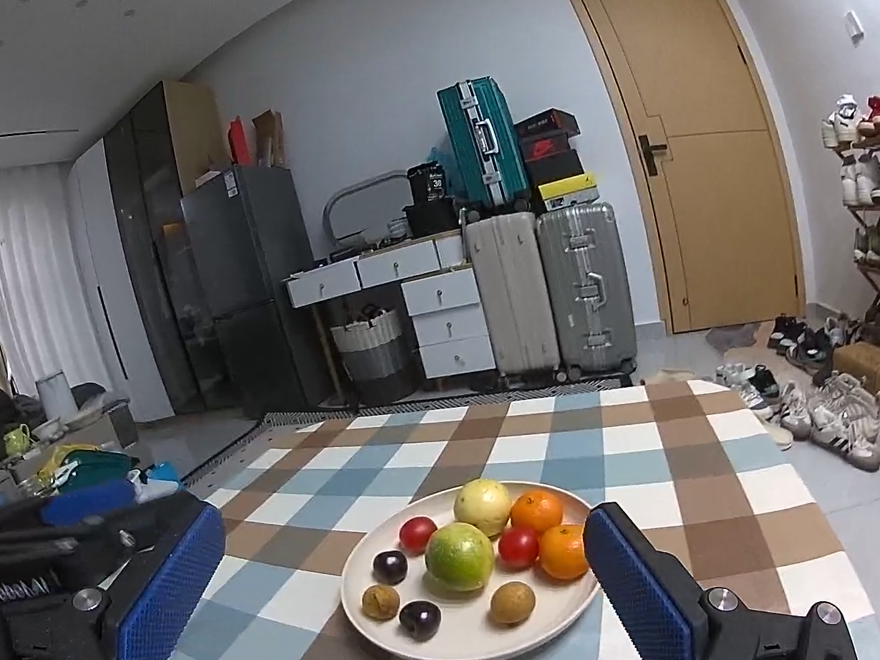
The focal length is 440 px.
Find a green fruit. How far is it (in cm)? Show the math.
Pixel: (460, 557)
Opposite edges: (424, 559), (495, 559)
Span in the image = 495 - 424 = 71 px
True span: about 5.1 cm
Distance = focal length * true span / span in the image = 440 * 5.1 / 71 = 31.6 cm
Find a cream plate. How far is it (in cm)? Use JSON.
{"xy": [460, 645], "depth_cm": 25.6}
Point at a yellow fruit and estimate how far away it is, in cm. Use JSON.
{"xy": [482, 507], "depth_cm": 34.6}
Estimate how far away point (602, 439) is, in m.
0.474
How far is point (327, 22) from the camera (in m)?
2.117
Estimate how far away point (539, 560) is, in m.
0.315
